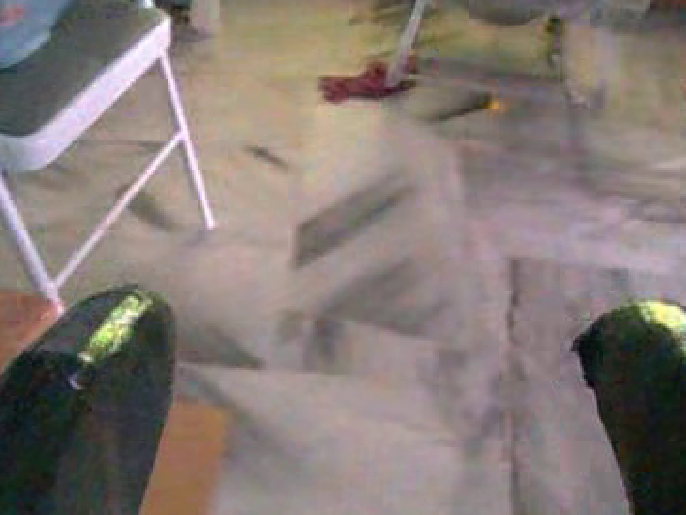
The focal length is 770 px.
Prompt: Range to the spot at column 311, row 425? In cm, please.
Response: 104.2 centimeters or so.

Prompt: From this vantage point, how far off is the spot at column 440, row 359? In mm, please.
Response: It's roughly 1162 millimeters from the lens.

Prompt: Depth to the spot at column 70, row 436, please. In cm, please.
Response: The camera is 6.7 centimeters from the spot at column 70, row 436.

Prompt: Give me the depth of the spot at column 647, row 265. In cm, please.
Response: The camera is 140.1 centimeters from the spot at column 647, row 265.

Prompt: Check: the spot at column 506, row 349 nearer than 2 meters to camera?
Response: yep

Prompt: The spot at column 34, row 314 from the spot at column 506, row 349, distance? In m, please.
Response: The distance is about 0.692 meters.

